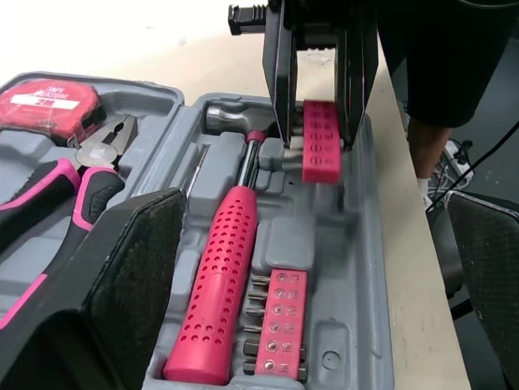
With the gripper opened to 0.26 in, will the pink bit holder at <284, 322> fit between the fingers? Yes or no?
No.
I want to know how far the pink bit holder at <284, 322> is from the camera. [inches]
6 in.
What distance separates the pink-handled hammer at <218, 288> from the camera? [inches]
6 in.
